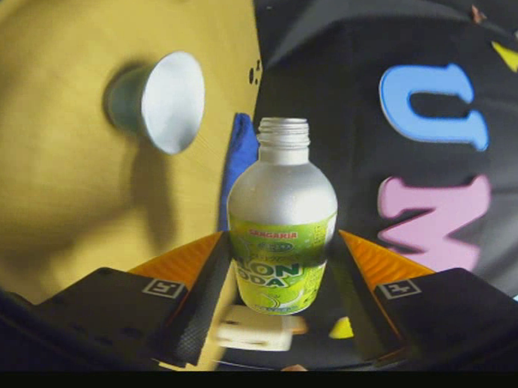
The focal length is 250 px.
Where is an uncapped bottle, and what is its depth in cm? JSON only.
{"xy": [281, 210], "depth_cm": 11.3}
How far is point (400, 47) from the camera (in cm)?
52.8
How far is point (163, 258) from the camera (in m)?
0.107
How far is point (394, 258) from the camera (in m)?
0.105
